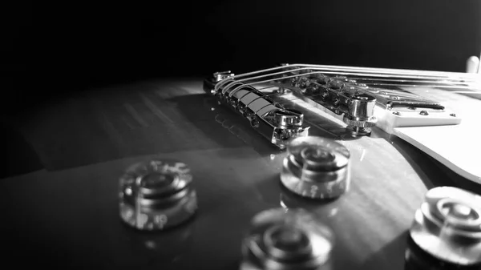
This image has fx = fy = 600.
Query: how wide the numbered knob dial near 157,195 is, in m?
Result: 0.026 metres or so.
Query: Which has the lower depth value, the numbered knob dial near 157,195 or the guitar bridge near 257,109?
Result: The numbered knob dial is nearer the lens.
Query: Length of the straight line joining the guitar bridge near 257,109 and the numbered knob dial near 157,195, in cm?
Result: Around 9.7 centimetres.
